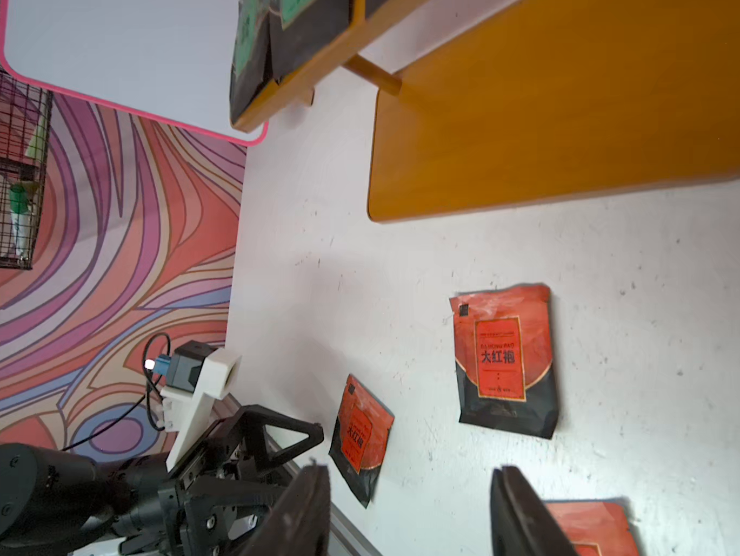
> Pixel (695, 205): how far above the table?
About 0.0 cm
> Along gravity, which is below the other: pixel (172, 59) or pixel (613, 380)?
Pixel (613, 380)
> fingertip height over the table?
About 15.1 cm
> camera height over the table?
About 22.2 cm
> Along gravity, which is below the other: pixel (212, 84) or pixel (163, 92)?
Pixel (212, 84)
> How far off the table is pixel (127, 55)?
About 19.7 cm
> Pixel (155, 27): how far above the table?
About 17.5 cm
